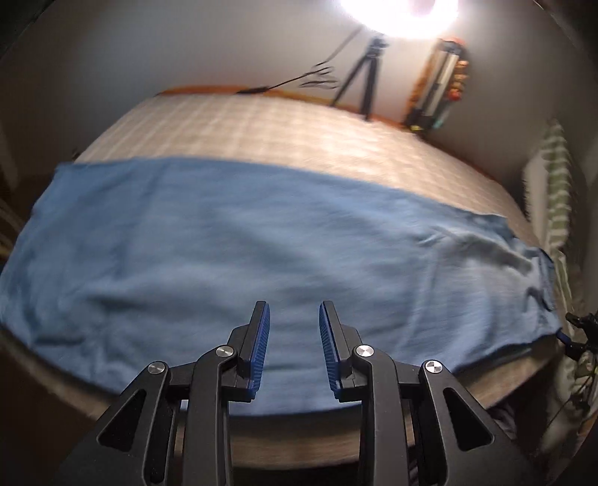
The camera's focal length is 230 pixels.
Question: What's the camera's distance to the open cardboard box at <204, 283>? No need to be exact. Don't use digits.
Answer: Not in this picture.

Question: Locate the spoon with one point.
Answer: Spoon not found.

